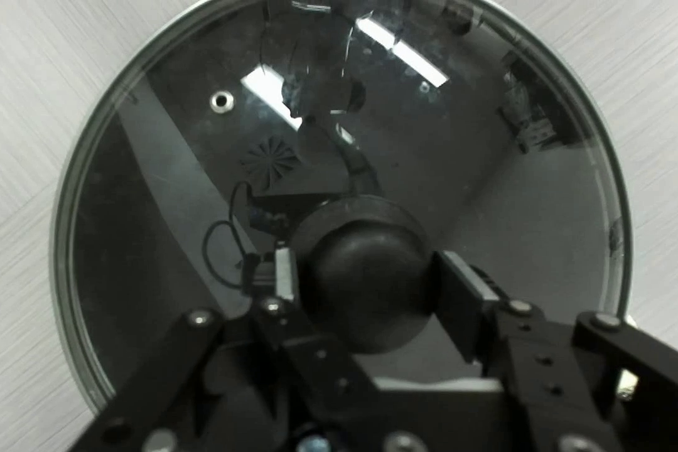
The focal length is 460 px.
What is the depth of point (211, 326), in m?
0.114
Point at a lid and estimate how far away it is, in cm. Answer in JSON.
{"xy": [395, 99], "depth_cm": 20.7}
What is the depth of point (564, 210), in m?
0.212
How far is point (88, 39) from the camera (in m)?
0.298
